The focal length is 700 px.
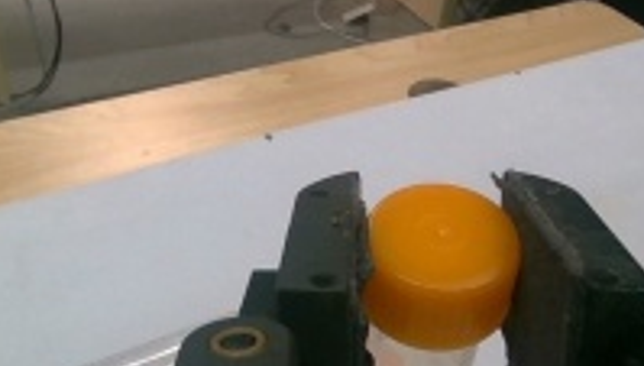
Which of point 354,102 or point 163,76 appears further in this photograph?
point 163,76

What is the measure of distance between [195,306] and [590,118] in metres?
0.297

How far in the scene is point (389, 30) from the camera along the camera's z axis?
2.037 meters

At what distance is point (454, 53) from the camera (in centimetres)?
56.4

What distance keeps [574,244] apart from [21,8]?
200.6 cm

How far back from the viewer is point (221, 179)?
387mm

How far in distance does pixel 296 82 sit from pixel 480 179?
167 millimetres

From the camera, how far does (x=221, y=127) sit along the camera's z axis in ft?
1.504

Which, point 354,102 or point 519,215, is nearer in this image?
point 519,215

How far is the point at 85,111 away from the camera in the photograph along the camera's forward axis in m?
0.460

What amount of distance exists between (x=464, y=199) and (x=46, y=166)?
359 millimetres

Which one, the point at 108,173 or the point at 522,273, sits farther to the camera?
the point at 108,173

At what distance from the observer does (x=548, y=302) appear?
0.278 ft

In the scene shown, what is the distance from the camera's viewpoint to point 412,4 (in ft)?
6.983

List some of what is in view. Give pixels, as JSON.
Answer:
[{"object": "clear tube", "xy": [441, 260]}]

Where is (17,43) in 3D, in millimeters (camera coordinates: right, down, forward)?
(-737, -336, 1768)

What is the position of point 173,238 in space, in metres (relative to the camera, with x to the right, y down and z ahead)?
(-0.073, 0.028, 0.351)

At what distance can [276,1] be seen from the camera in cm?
211.8
